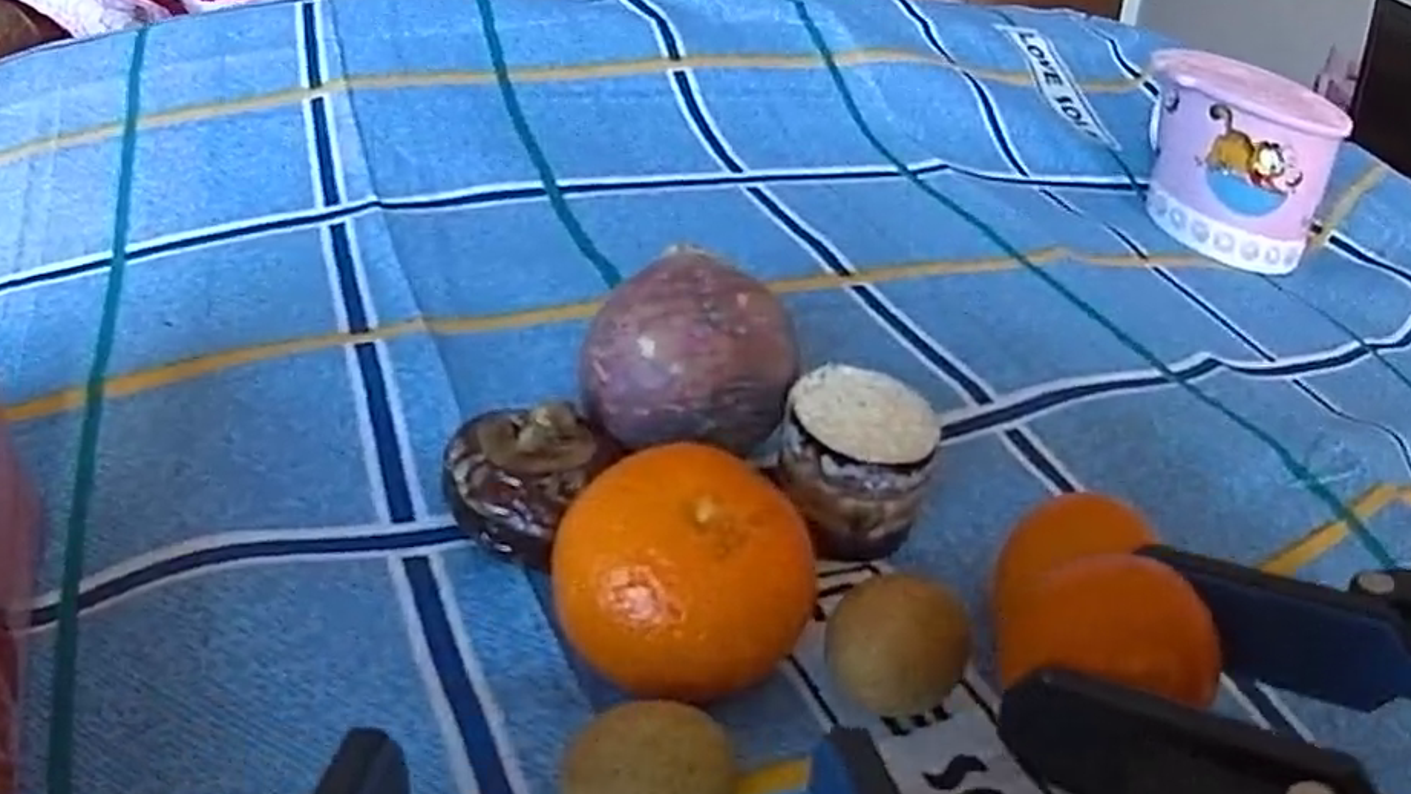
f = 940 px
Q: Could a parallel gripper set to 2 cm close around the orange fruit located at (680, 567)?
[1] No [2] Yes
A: 1
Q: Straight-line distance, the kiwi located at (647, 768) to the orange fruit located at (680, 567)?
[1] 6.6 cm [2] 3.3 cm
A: 2
